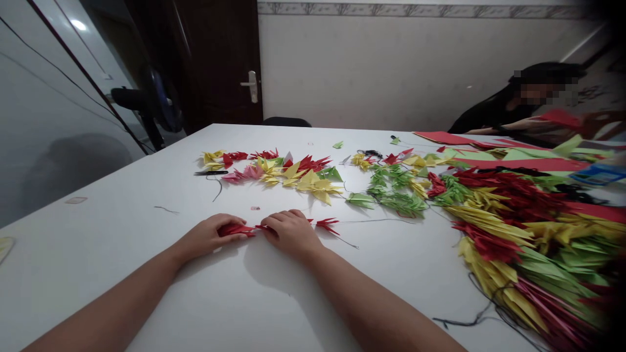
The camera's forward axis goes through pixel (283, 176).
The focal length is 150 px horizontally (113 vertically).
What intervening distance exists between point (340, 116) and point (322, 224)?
171.1 cm

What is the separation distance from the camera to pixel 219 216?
0.31 m

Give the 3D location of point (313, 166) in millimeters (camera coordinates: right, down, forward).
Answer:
(101, -46, 515)

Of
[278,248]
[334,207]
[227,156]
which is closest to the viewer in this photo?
[278,248]

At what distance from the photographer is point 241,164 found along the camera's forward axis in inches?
23.04

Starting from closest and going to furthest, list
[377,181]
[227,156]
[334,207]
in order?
1. [334,207]
2. [377,181]
3. [227,156]

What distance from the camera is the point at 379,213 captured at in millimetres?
375

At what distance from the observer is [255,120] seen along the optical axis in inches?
69.52

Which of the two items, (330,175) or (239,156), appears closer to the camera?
(330,175)

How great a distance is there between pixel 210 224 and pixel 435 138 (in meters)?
1.27

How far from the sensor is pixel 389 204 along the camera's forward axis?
386 mm

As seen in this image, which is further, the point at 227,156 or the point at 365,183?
the point at 227,156

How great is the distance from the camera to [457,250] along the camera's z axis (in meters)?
0.30

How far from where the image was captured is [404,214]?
1.211ft

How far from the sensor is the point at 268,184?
45.0 centimetres

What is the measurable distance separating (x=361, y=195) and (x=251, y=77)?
5.684 feet

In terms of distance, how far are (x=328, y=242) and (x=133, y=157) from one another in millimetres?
1625

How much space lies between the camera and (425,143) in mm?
824

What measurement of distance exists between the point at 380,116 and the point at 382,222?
5.886 ft

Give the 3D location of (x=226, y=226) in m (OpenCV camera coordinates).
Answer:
(-0.110, 0.128, 0.300)

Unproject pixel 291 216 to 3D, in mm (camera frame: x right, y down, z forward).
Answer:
(15, 98, 287)

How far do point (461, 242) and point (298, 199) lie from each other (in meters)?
0.35

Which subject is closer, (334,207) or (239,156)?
(334,207)
